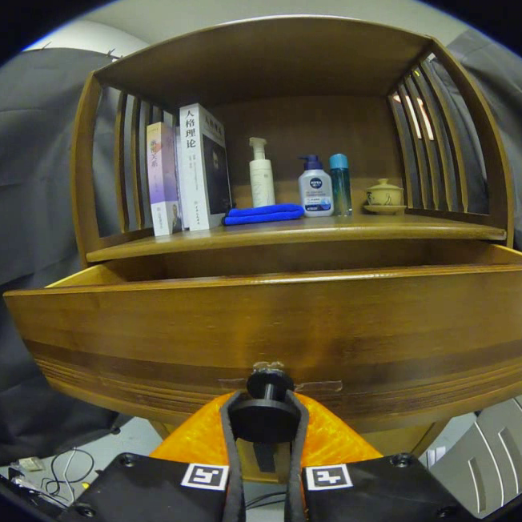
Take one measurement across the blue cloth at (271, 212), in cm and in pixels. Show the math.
Actual size ≈ 13.1 cm
Edge pixels: (226, 217), (303, 210)
Apparent size = sqrt((303 - 226)^2 + (217 - 210)^2) = 77 px
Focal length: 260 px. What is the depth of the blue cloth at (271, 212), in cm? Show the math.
Distance = focal length * actual size / apparent size = 260 * 13.1 / 77 = 44.2 cm
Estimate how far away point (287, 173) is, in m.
0.538
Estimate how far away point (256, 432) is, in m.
0.112
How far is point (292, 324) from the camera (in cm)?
13.3
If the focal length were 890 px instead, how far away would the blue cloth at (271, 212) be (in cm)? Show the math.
Distance = focal length * actual size / apparent size = 890 * 13.1 / 77 = 151.4 cm
